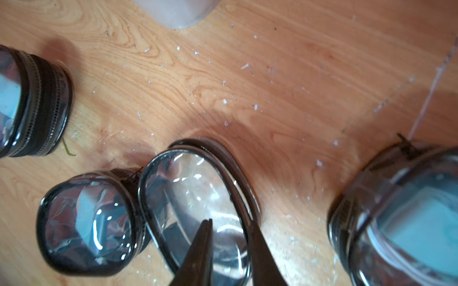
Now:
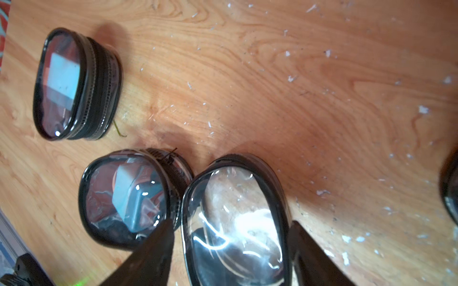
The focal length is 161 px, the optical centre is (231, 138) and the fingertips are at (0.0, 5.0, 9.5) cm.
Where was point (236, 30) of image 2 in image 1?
[184, 72]
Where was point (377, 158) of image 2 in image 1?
[287, 198]
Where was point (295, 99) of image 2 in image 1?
[229, 141]
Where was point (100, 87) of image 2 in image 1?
[45, 107]
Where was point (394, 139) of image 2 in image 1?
[299, 184]
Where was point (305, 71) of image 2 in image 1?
[238, 119]
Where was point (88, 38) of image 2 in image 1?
[33, 56]
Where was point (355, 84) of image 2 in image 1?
[274, 135]
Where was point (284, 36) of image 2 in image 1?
[222, 85]
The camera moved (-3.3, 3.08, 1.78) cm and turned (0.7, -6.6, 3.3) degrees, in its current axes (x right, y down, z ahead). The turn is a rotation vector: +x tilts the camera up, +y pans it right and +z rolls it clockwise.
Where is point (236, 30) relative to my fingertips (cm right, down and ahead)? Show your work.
Match in image 1: (184, 72)
Lens distortion: small
With the camera's turn undone = (184, 72) rotated by (-0.7, 6.6, -3.3) degrees = (200, 78)
Disparity in y = 78 - 30 = 48 px
Pixels from centre = 78 - 138 = -60 px
Depth = (focal length * move down - pixels from centre * move ahead) / disparity = (161 * 3.08 - (-60) * 1.78) / 48 = (495.88 - (-106.8)) / 48 = 602.68 / 48 = 12.6 cm
Right of the camera ≈ 0.4 cm
Down from the camera ≈ -7.9 cm
From the fingertips = (right, down, depth) - fingertips = (0.4, -7.9, 12.6) - (0.0, 5.0, 9.5) = (0.4, -12.9, 3.1) cm
Would closing now pinch that exact spot? no
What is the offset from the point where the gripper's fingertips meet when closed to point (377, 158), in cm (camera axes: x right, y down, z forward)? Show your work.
Match in image 1: (287, 198)
Lens distortion: small
With the camera's turn undone = (287, 198) rotated by (-0.7, 6.6, -3.3) degrees = (313, 199)
Disparity in x = 313 - 377 = -64 px
Pixels from centre = 313 - 231 = 82 px
Depth = (focal length * move right - pixels from centre * move ahead) / disparity = (161 * (-3.3) - 82 * 1.78) / (-64) = (-531.3 - 145.96) / (-64) = -677.26 / (-64) = 10.6 cm
Right of the camera = (x - centre x) * depth / focal length = (377 - 231) * 10.6 / 161 = 9.6 cm
Down from the camera = (y - centre y) * depth / focal length = (158 - 138) * 10.6 / 161 = 1.3 cm
From the fingertips = (right, down, depth) - fingertips = (9.6, 1.3, 10.6) - (0.0, 5.0, 9.5) = (9.6, -3.7, 1.1) cm
Would closing now pinch that exact spot? no
